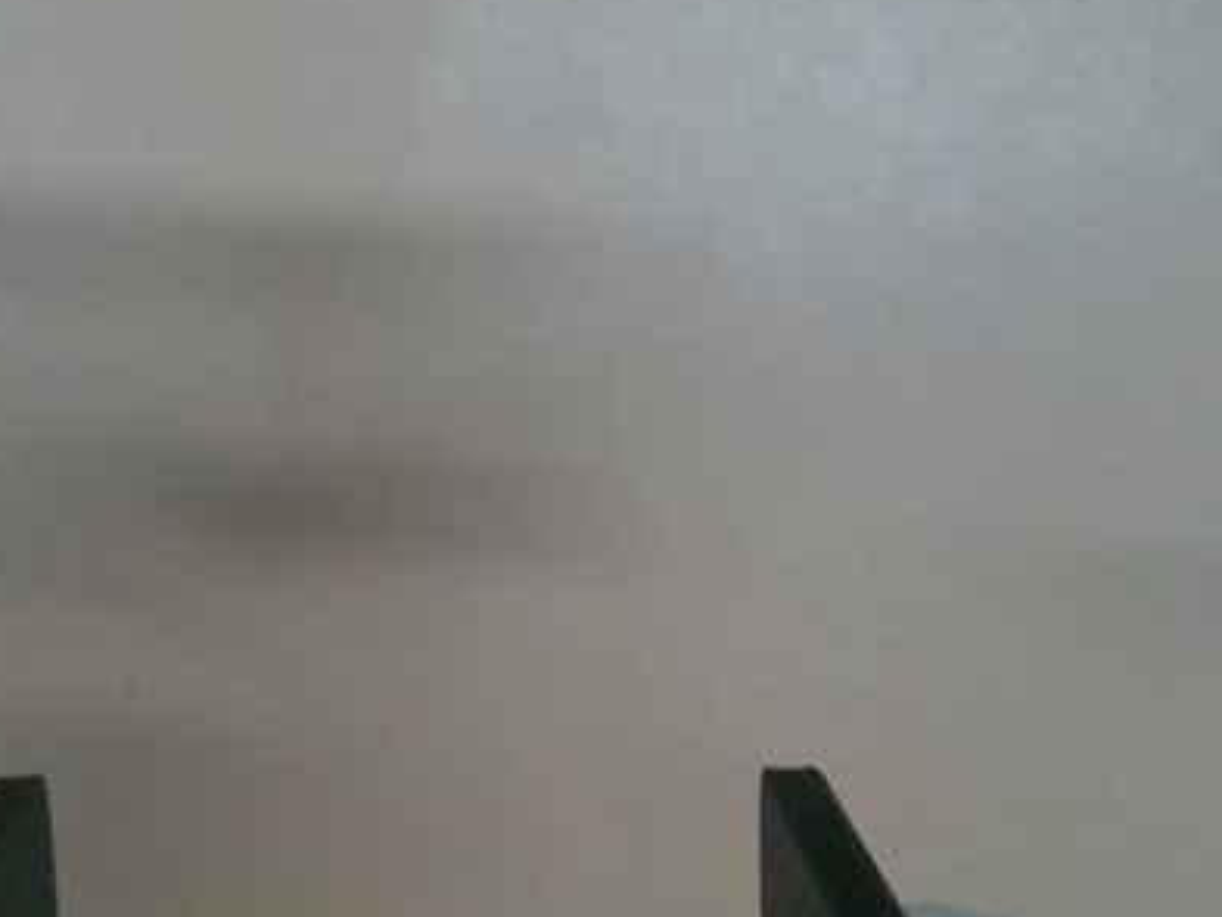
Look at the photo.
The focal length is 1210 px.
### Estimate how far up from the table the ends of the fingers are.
About 24.0 centimeters

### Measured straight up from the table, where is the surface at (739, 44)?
About 0.0 centimeters

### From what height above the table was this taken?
About 38.9 centimeters

